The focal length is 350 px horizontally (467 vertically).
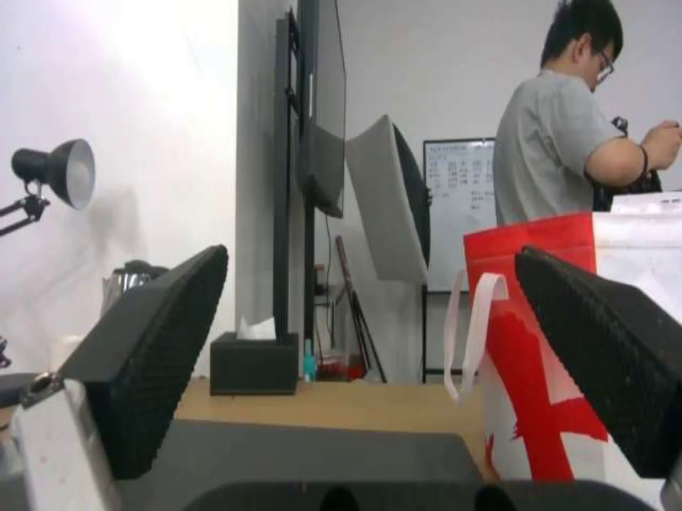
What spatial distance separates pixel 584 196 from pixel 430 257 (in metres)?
1.689

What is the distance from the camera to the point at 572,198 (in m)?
1.073

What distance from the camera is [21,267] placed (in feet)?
3.122

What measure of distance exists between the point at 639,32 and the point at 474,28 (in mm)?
1331

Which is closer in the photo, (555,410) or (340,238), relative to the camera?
(555,410)

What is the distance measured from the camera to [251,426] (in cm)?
66.8

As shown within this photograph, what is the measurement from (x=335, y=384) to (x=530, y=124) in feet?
2.810

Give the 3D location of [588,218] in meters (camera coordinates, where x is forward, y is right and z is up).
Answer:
(0.326, 0.232, 0.026)

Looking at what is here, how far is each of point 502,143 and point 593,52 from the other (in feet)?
1.184

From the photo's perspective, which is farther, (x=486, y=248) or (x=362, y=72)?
(x=362, y=72)

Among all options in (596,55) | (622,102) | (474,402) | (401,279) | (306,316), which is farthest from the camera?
(622,102)

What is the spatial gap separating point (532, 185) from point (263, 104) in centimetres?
89.1

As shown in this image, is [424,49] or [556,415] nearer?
[556,415]

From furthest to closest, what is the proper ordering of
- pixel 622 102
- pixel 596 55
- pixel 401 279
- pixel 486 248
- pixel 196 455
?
pixel 622 102 > pixel 401 279 > pixel 596 55 > pixel 196 455 > pixel 486 248

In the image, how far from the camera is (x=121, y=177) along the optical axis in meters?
0.940

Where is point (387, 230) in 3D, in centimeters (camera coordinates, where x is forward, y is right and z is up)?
(196.4, 24.6, 10.7)

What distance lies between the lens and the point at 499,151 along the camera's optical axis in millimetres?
1244

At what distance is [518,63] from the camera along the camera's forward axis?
2.953m

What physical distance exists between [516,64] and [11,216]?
10.978 ft

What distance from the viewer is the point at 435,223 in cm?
273.2

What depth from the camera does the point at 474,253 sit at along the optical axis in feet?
1.356

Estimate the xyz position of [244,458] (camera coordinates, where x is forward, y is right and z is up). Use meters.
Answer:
(0.564, -0.164, -0.250)

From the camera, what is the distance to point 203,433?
639 mm
